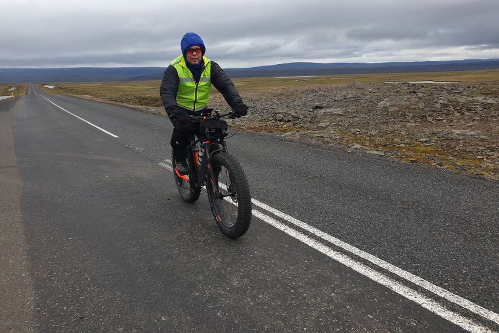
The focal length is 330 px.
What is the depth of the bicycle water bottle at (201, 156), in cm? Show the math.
Edges: (201, 144), (200, 164)
Real span ≈ 26.5 cm
Span in the image = √((201 − 200)² + (164 − 144)²) = 20 px
Depth = focal length × real span / span in the image = 330 × 26.5 / 20 = 437.2 cm
